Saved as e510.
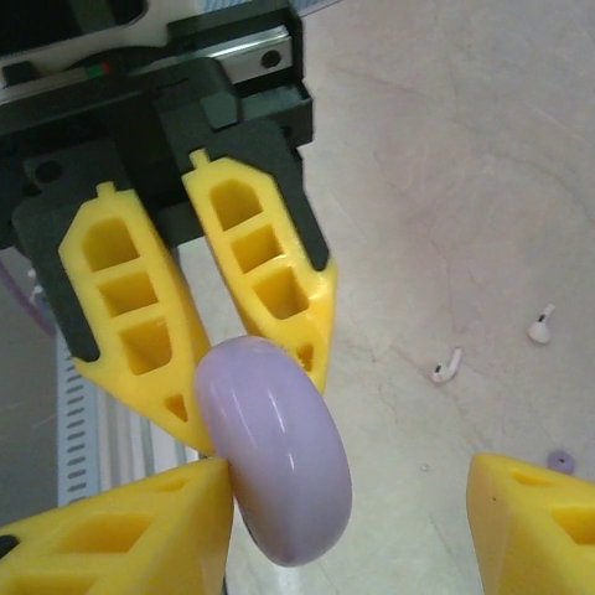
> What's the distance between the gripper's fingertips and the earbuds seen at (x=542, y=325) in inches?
Approx. 11.8 in.
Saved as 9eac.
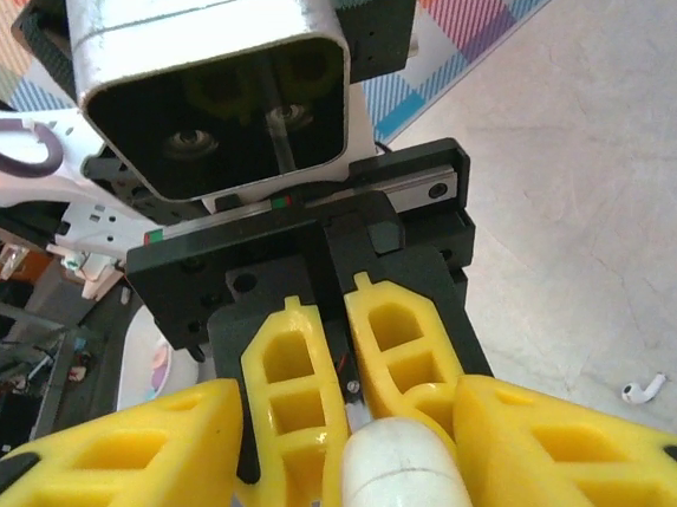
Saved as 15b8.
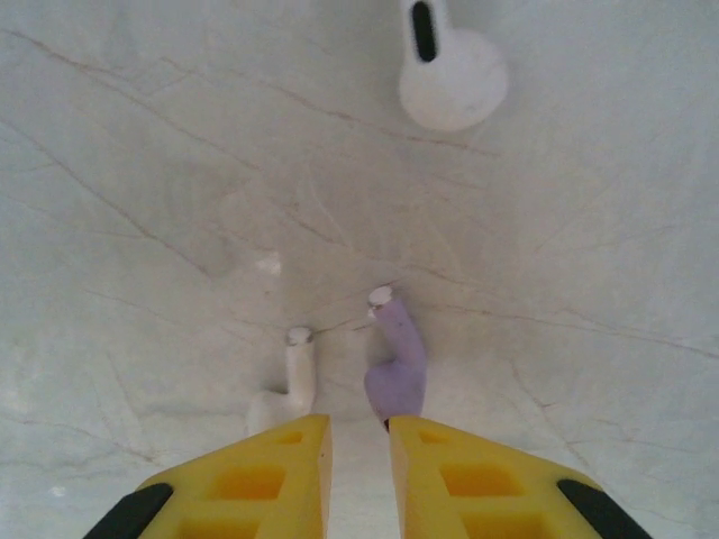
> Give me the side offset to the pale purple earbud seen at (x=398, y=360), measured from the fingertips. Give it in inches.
Right by 0.3 in.
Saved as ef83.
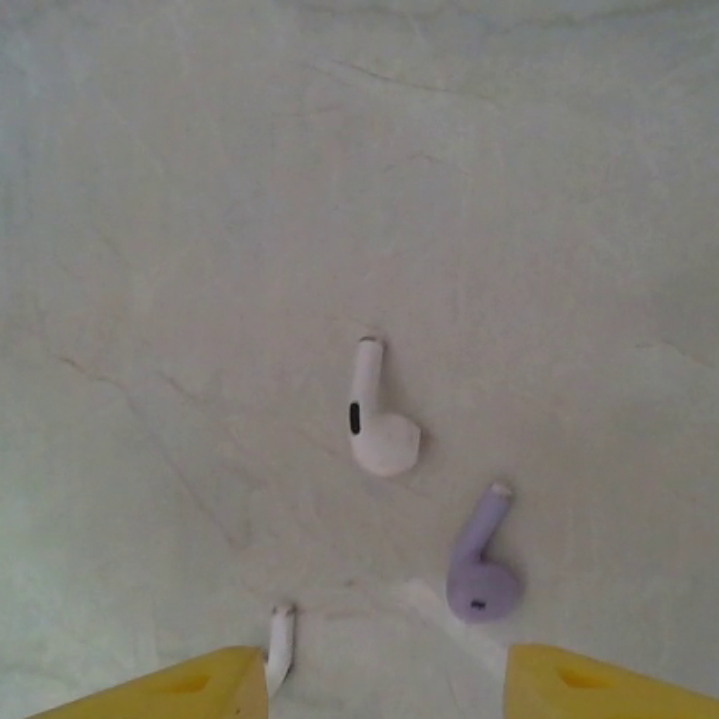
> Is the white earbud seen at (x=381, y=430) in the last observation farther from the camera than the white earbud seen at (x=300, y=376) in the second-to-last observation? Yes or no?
Yes.
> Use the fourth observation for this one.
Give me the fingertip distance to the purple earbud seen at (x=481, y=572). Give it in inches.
Approx. 2.8 in.
